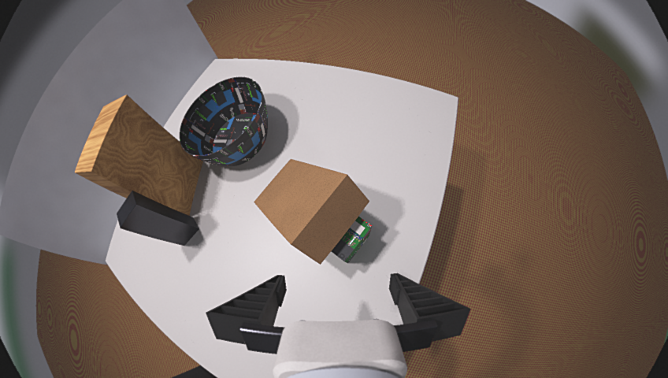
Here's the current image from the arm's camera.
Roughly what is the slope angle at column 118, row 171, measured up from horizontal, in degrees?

~90°

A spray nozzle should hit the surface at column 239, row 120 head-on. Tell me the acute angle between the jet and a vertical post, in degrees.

~0°

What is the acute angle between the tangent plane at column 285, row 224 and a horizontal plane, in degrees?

~38°

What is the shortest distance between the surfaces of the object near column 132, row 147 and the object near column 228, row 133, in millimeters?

~5 mm

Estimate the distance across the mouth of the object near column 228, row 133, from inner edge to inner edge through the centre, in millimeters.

~181 mm

